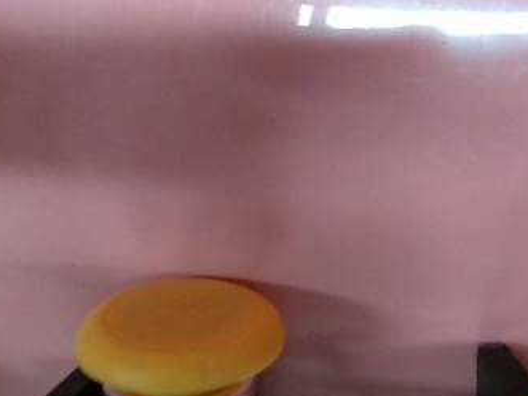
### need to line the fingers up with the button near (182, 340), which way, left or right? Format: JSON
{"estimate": "left"}

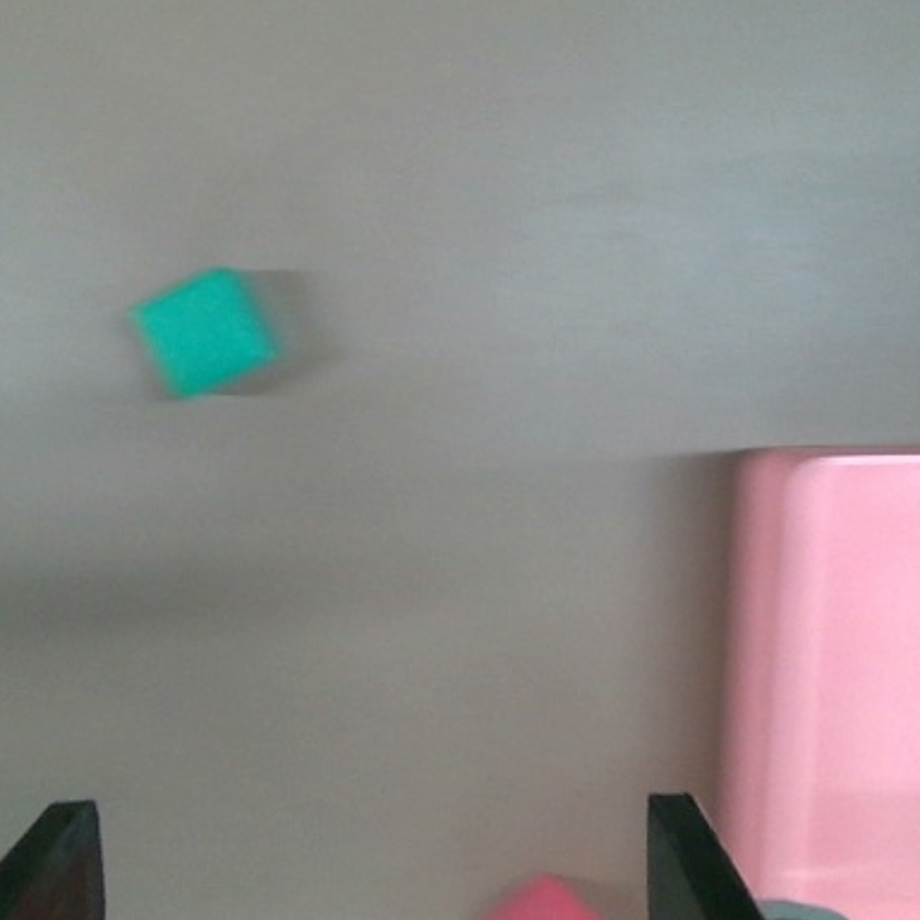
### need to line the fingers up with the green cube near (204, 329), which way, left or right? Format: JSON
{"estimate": "left"}

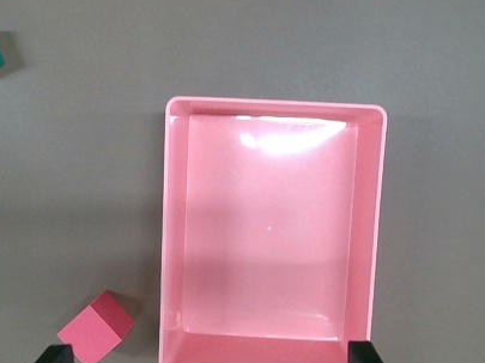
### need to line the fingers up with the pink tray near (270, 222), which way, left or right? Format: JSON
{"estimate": "right"}

